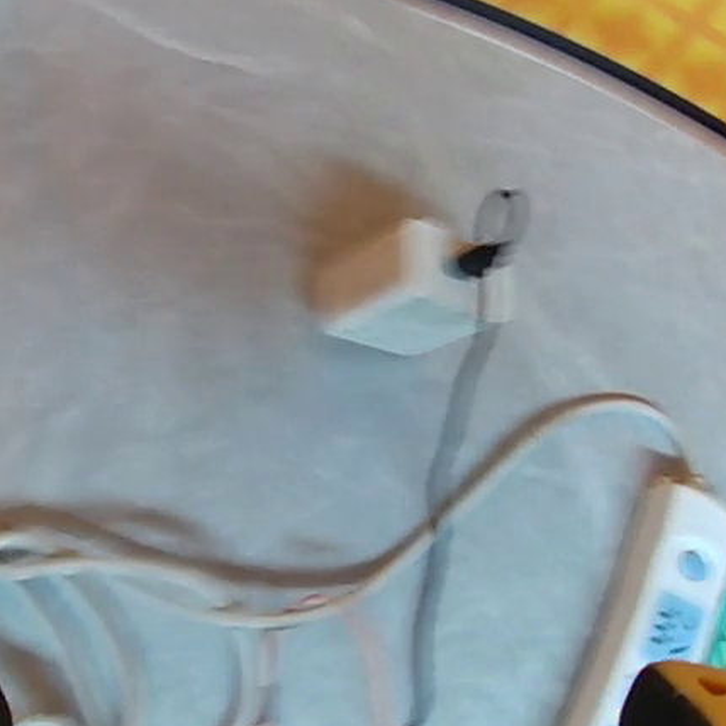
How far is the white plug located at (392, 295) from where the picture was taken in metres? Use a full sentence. The white plug located at (392, 295) has a depth from the camera of 0.275 metres.
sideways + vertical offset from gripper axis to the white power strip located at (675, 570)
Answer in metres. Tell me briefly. The gripper should go 0.185 metres right and 0.151 metres down.
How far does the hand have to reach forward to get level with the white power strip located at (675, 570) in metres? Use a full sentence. The fingertips would draw level with the white power strip located at (675, 570) after a forward move of 0.161 metres.
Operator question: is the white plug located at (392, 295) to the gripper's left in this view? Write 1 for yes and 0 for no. 0
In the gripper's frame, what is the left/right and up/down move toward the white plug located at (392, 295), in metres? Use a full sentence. It's 0.035 metres right and 0.023 metres down in the gripper's frame.
